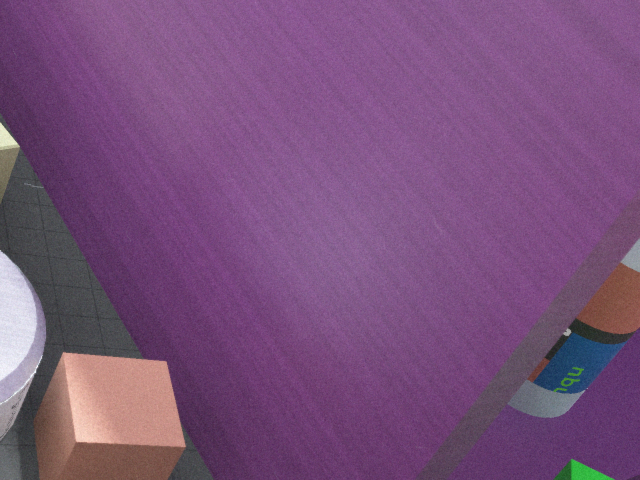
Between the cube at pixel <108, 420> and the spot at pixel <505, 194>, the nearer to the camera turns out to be the spot at pixel <505, 194>.
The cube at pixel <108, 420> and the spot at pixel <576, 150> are 6 inches apart.
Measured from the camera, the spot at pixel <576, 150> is 10 inches away.
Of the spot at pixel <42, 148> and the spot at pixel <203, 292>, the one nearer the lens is the spot at pixel <203, 292>.
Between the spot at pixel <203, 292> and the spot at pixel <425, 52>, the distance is 5 inches.
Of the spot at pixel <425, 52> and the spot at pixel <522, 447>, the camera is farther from the spot at pixel <522, 447>.
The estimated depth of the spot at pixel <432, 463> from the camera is 12 inches.
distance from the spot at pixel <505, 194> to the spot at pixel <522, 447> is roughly 7 inches
